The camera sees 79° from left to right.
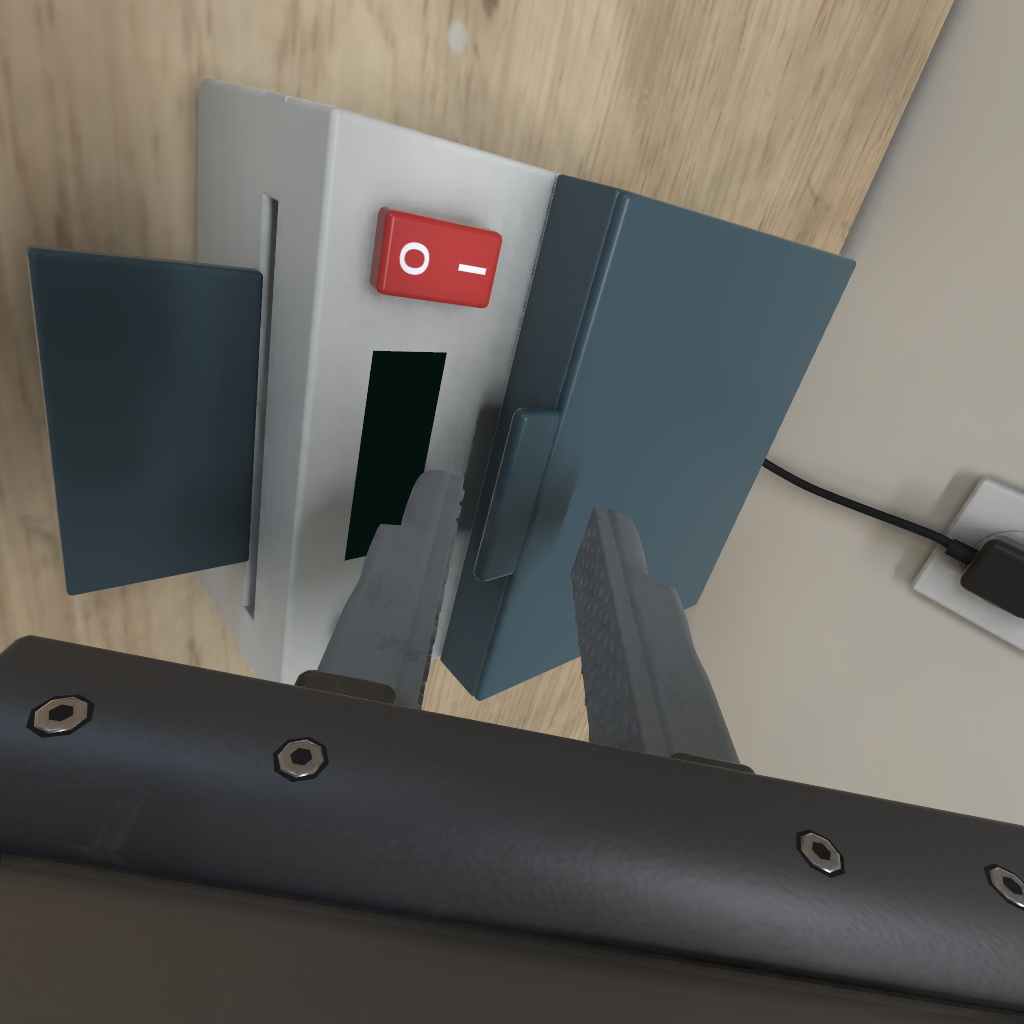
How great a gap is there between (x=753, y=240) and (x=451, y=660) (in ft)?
0.504

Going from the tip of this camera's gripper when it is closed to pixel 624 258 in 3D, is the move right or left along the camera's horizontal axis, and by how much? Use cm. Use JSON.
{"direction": "right", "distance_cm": 2.3}

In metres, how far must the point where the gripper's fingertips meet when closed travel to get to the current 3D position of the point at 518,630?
0.051

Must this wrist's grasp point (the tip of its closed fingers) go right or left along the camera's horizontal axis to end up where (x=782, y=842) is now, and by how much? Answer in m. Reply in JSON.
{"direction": "right", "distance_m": 0.024}

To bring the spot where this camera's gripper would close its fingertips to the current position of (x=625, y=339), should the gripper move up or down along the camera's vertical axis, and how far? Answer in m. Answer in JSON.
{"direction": "up", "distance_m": 0.046}

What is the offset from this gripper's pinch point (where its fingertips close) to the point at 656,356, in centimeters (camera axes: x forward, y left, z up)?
(1.3, -3.6, 4.5)

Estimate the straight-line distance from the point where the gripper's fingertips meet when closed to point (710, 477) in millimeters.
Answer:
101

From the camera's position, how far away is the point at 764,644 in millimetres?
513

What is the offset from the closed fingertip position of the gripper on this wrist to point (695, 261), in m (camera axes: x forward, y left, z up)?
(0.003, -0.044, 0.066)

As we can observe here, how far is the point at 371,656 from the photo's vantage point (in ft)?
0.284

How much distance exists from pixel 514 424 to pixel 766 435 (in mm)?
130

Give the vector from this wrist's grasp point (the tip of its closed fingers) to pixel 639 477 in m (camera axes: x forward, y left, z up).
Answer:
(0.039, -0.037, 0.014)

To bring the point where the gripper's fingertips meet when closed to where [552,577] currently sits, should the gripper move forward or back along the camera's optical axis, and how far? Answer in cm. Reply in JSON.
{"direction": "forward", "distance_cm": 3.6}

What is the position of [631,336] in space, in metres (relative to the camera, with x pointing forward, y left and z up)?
(0.155, -0.030, 0.043)

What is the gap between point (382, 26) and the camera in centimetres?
17.7

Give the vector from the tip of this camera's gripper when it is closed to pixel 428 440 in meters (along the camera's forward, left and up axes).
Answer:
(0.007, 0.023, 0.022)

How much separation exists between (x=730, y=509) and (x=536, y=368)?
0.129m

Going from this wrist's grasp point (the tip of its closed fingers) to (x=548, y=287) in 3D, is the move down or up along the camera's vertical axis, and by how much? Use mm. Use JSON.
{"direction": "up", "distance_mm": 58}

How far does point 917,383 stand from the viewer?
0.406 m

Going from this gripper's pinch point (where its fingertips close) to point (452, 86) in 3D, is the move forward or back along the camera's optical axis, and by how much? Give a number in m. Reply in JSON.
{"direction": "forward", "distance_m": 0.045}
